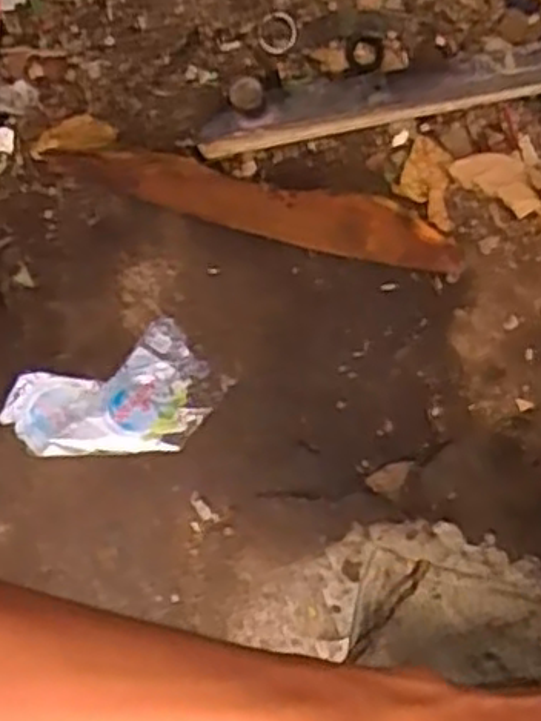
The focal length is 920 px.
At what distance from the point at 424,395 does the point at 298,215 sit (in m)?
0.22

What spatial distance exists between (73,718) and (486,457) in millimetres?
676

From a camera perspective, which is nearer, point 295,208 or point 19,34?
point 295,208

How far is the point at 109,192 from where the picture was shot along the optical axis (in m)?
0.96

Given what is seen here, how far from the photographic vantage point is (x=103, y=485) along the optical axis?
915 millimetres

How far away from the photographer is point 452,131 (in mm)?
936

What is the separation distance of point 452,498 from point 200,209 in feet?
1.25

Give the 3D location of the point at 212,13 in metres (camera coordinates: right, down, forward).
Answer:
(-0.059, -0.361, 0.974)

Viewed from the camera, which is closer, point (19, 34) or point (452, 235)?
point (452, 235)

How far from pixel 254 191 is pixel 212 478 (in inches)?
11.34

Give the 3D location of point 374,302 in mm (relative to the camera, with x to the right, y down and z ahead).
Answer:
(104, -58, 918)

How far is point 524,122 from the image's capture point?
926 mm

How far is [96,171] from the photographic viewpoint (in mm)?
959

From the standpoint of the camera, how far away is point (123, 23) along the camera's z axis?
99.2cm

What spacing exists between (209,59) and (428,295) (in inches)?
13.15

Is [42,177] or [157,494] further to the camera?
[42,177]

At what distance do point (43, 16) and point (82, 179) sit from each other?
198 millimetres

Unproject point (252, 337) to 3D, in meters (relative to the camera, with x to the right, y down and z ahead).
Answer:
(-0.017, -0.023, 0.939)

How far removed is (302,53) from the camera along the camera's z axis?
950mm

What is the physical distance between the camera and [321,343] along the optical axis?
0.92 metres

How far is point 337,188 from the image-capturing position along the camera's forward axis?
953 mm
